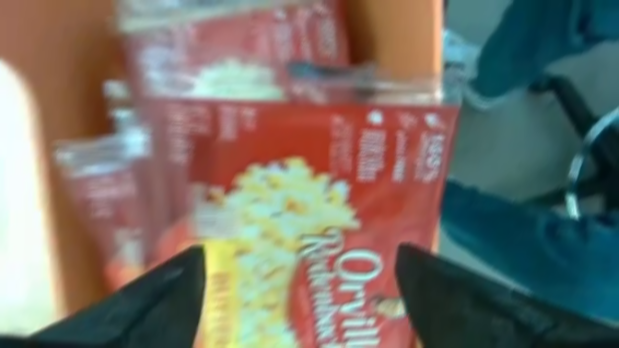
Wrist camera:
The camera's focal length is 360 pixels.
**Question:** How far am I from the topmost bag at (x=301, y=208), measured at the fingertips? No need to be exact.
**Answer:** I'd put it at 31mm.

